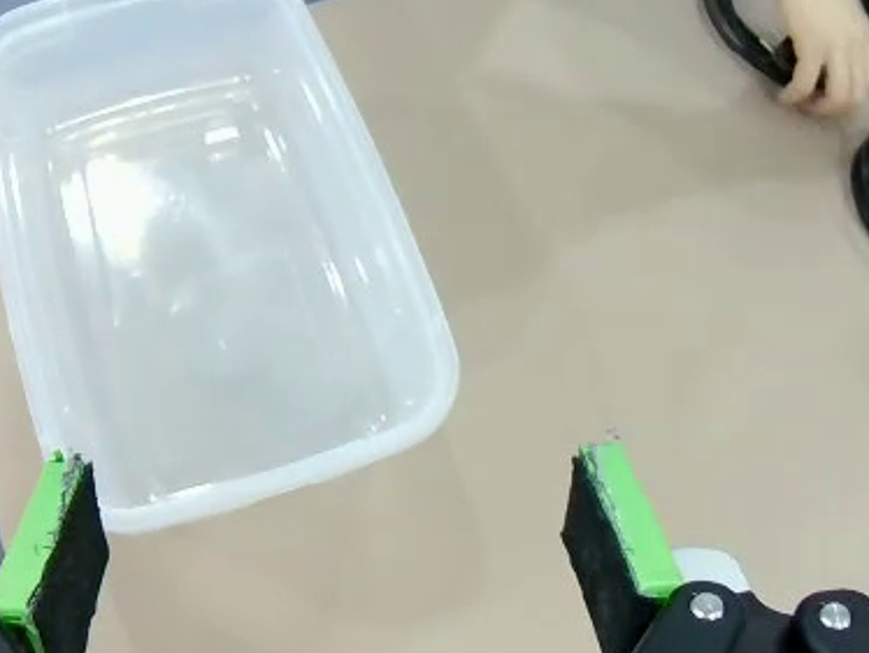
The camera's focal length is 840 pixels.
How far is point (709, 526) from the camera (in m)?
0.50
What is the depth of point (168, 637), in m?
0.45
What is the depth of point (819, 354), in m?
0.56
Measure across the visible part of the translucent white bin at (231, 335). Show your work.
Physical span: about 21.1 cm
Opposite edges: (6, 296), (385, 176)
Span in the image = sqrt((385 - 6)^2 + (296 - 176)^2) = 398 px
